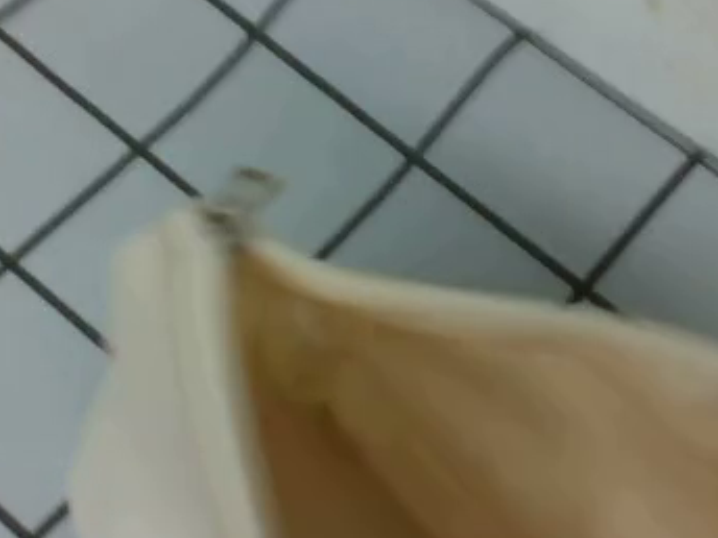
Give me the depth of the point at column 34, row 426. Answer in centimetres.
27.0 cm
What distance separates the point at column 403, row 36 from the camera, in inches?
13.1 in
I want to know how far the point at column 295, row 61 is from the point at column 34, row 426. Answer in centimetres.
11.7 cm
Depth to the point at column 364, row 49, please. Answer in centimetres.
32.9 cm
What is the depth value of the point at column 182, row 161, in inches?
12.2 in
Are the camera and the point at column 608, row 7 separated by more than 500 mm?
no
